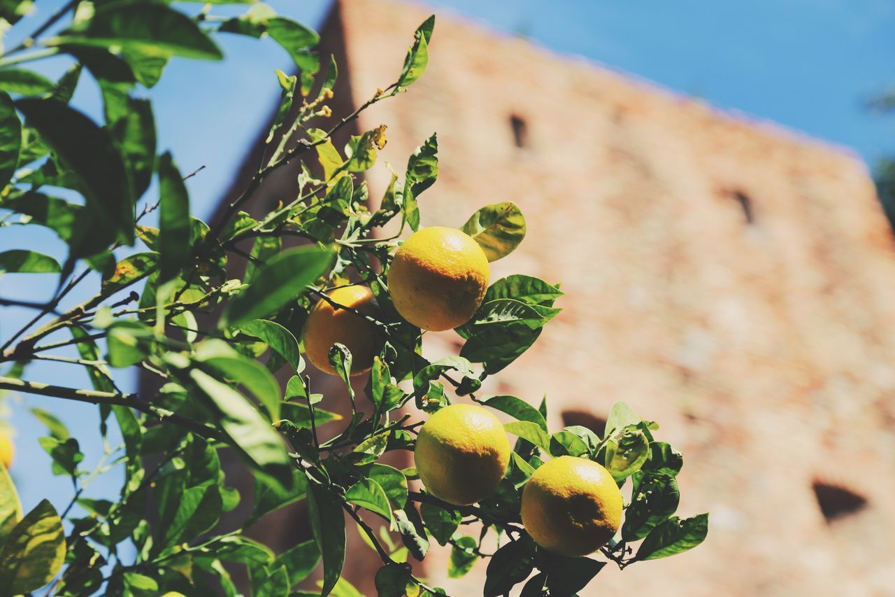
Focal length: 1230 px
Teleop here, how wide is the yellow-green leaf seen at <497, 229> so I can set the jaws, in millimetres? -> 39 millimetres.
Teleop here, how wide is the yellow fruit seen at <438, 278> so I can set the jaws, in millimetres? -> 70 millimetres.
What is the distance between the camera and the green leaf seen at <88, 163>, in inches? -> 24.5 inches.
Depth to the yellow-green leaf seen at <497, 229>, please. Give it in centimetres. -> 89.5 centimetres.
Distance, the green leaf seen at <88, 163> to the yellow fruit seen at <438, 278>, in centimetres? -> 26.0 centimetres.
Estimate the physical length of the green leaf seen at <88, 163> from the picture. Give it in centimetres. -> 8.5 centimetres.
